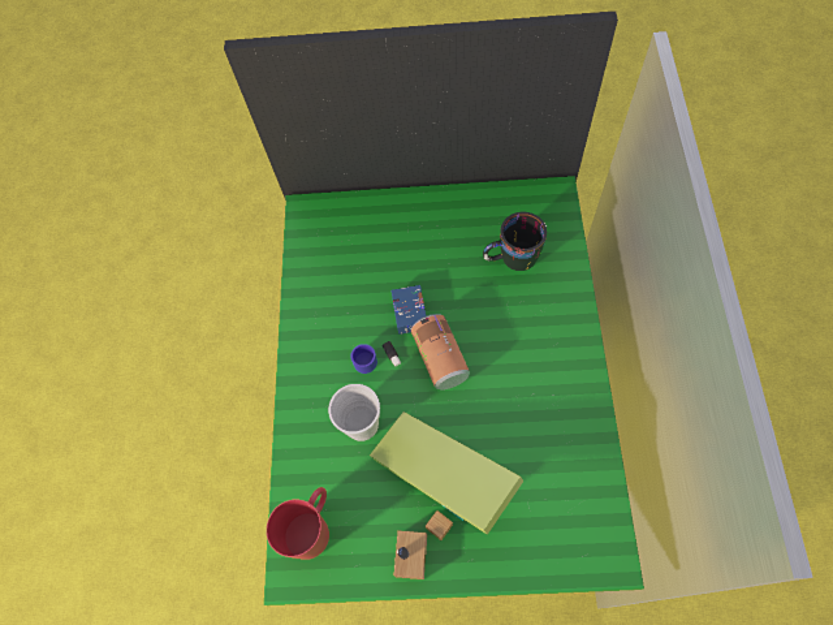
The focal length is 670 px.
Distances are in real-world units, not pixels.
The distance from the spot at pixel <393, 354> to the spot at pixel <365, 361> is 2.1 inches.
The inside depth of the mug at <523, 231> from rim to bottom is 3.3 inches.
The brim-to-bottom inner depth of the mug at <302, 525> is 3.8 inches.
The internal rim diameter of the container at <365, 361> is 1.5 inches.
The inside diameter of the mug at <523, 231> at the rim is 2.9 inches.
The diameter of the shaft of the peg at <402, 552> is 0.6 inches.
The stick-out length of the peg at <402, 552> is 1.0 inches.
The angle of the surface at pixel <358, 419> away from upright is 89 degrees.
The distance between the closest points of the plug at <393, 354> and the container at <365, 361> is 0.7 inches.
